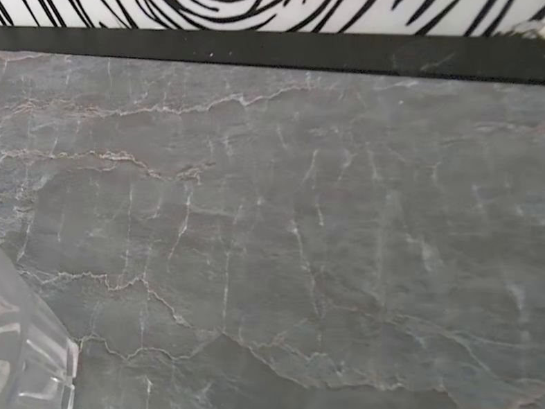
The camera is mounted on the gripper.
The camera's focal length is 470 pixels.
Between the surface at (443, 388) and the surface at (204, 152), the one more in the foreground is the surface at (443, 388).
The camera sees the surface at (270, 386) at a depth of 6.5 inches.
The distance between the lens and the surface at (79, 303) is 7.1 inches.
Checking the surface at (226, 92) against the surface at (395, 317), the one with less depth is the surface at (395, 317).
From where the picture was taken, the surface at (287, 213) is about 7.7 inches away.
